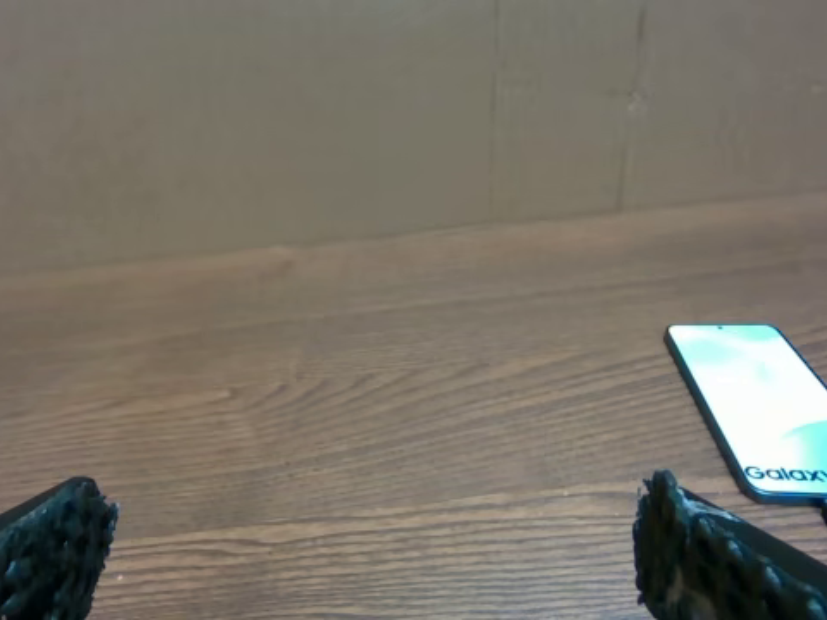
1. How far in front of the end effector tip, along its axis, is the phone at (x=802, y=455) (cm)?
Approximately 16.8 cm.
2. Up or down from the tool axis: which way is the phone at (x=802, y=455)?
Shift down.
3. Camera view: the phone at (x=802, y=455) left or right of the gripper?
Right, that's it.
